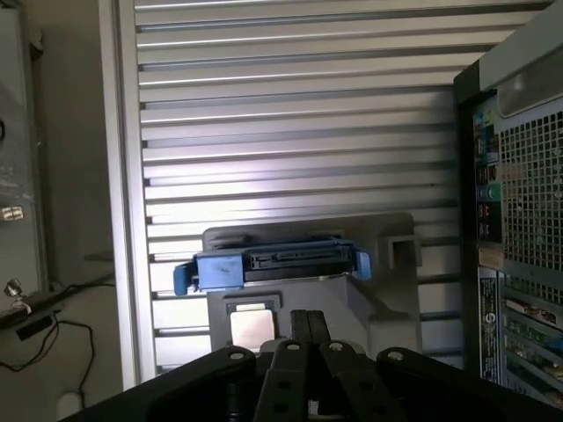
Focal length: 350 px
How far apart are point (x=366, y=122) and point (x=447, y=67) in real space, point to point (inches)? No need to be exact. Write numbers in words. four inches
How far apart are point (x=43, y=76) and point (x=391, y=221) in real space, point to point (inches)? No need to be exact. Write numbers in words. fifty-four inches
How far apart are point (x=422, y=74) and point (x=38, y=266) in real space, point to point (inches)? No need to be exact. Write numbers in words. forty-seven inches
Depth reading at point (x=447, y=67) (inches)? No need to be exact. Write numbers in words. fourteen inches
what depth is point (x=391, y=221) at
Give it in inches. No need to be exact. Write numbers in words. fourteen inches
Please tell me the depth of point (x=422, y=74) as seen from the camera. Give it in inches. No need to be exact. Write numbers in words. fourteen inches
